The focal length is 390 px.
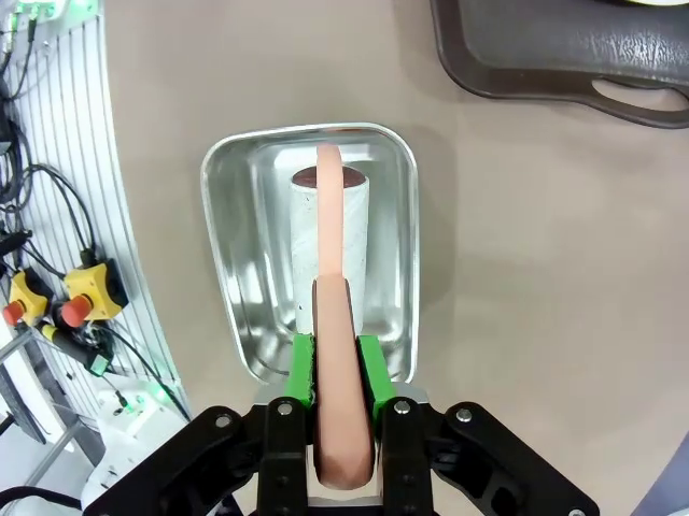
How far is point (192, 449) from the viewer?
85 mm

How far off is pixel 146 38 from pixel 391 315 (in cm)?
29.5

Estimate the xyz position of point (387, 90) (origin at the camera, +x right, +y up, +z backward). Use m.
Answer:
(0.027, 0.113, -0.236)

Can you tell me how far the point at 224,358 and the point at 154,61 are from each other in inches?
10.59

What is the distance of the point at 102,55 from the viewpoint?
389 mm

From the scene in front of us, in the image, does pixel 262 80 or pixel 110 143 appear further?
pixel 110 143

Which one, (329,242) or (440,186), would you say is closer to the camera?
(329,242)

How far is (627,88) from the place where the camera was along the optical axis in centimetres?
19.9

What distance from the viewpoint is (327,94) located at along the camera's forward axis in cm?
24.3

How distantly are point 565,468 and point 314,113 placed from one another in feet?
1.422

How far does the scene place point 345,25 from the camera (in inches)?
8.75

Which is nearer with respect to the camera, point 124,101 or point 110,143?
point 124,101

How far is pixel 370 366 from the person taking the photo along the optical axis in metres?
0.129

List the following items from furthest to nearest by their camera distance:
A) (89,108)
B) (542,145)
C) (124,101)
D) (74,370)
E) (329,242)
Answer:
1. (74,370)
2. (89,108)
3. (124,101)
4. (542,145)
5. (329,242)

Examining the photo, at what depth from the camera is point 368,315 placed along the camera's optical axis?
0.304 metres

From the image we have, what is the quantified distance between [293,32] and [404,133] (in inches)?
4.04

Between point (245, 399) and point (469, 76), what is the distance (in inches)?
13.53

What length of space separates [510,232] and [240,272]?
0.631ft

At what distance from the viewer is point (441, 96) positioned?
0.757 ft

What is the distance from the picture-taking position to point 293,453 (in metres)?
0.086

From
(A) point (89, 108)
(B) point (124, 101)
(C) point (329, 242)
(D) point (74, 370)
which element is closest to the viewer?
(C) point (329, 242)

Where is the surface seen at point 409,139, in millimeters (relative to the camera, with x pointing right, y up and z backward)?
(42, 82, -246)

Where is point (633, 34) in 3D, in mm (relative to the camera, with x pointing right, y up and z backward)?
(196, 157, -179)
